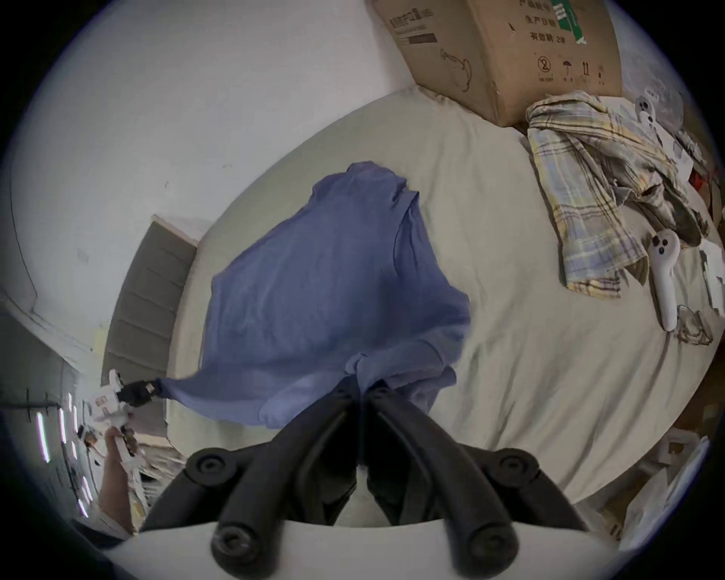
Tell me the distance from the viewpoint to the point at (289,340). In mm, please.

342

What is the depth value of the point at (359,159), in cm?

46.8

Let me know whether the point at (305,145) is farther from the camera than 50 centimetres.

Yes.

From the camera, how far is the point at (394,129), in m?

0.462

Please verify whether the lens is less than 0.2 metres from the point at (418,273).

No.

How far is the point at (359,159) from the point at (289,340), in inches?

17.4

